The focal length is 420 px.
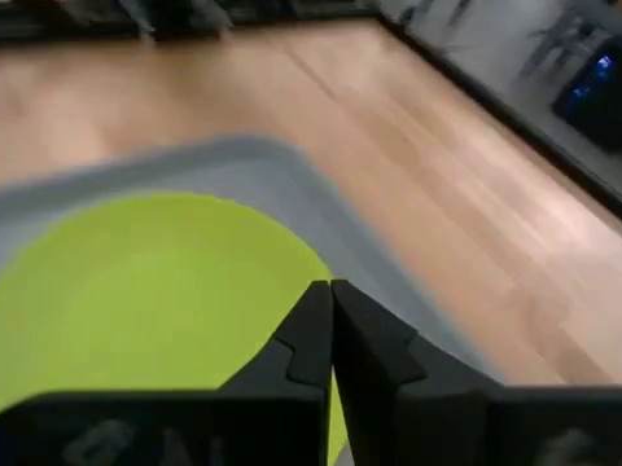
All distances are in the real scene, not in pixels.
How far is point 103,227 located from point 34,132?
0.149 m

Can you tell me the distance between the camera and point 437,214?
0.462 metres

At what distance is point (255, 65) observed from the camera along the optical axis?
21.93 inches

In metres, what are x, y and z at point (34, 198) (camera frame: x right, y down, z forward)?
(-0.220, -0.027, 0.325)

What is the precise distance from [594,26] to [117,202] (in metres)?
3.388

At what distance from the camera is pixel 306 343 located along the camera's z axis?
0.071 meters

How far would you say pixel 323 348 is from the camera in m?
0.070

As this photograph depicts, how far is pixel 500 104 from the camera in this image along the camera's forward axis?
2.097 feet

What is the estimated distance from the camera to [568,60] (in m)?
2.939

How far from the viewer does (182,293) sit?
0.314 metres

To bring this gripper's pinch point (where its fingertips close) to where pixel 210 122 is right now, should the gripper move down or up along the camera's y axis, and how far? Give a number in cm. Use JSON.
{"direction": "up", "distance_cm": 14.0}

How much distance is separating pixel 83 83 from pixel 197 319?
0.313 meters

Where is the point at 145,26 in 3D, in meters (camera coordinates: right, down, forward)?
(-0.205, -0.256, 0.514)

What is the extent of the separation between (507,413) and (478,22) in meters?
3.660

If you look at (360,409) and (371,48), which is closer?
(360,409)

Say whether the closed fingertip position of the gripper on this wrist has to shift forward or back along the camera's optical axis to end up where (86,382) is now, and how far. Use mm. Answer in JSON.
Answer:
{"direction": "forward", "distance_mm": 144}

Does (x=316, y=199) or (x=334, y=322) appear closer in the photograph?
(x=334, y=322)

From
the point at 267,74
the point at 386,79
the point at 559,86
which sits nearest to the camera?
the point at 267,74

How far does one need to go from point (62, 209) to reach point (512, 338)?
0.401 m

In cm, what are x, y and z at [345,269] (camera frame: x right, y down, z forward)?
(3.0, 3.3, 37.6)

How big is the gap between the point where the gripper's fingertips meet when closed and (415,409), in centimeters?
5.4

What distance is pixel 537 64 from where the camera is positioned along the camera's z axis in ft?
10.099

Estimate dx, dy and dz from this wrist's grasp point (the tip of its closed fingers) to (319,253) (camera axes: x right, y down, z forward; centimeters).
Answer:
(0.1, -0.1, 27.1)

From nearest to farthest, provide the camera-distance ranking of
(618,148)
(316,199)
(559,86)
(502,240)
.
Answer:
(316,199)
(502,240)
(618,148)
(559,86)

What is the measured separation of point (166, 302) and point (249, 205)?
0.419 ft

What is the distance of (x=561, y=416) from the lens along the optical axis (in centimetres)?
3.5

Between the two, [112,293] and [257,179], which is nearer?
[112,293]
